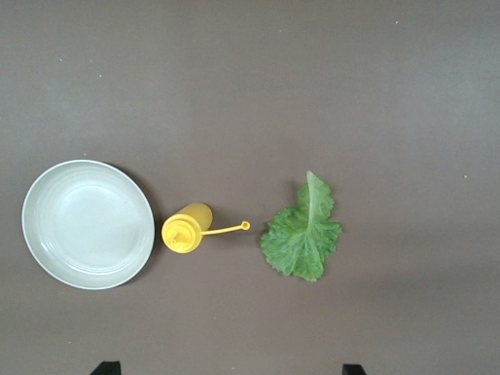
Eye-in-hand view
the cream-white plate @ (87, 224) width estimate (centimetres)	20.0
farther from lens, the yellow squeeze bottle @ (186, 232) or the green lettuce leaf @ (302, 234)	green lettuce leaf
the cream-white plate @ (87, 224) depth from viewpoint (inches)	22.9
